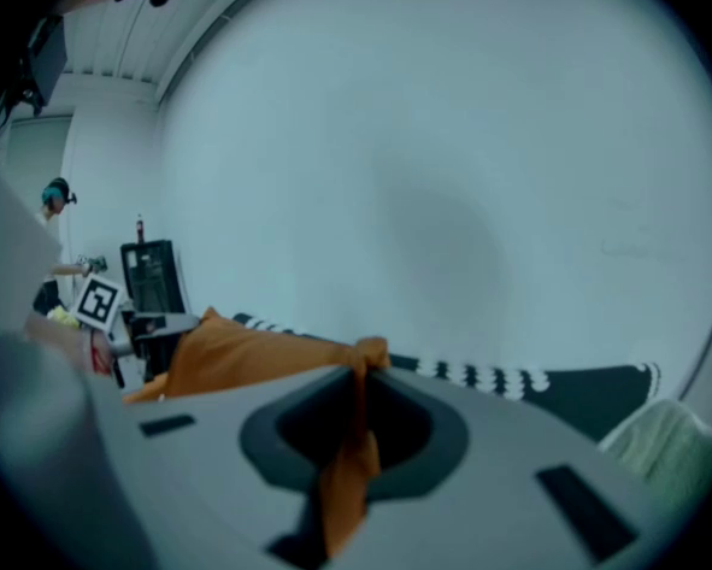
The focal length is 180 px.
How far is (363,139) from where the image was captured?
0.351 m

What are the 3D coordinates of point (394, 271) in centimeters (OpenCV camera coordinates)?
(8.7, -3.0, 40.0)

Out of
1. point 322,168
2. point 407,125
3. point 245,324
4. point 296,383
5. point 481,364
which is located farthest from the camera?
point 245,324

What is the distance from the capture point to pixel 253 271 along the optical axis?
620 mm

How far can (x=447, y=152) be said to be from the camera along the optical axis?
0.289 meters

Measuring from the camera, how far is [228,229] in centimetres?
64.5

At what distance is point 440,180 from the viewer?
1.024ft

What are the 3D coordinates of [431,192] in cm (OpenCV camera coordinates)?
(15.4, -18.8, 32.6)

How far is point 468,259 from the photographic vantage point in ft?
1.077

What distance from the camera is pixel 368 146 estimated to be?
35.1 cm

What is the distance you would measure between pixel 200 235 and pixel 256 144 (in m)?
0.613

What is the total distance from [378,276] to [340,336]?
21.4cm

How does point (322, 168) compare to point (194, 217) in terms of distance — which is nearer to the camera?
point (322, 168)

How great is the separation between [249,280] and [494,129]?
0.847 m

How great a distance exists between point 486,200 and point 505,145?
12.7 cm

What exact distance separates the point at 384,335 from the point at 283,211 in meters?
0.453

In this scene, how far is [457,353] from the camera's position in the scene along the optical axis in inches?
14.90

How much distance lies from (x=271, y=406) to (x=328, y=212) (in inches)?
17.38

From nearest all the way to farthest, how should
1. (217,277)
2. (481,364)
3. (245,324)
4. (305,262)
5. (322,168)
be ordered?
1. (481,364)
2. (322,168)
3. (305,262)
4. (245,324)
5. (217,277)

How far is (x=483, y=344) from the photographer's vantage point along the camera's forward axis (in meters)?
0.348

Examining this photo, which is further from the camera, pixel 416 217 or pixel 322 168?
pixel 322 168

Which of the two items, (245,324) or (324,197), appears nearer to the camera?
(324,197)

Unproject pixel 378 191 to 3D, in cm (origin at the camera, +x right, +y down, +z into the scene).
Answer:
(5.0, -20.8, 37.0)
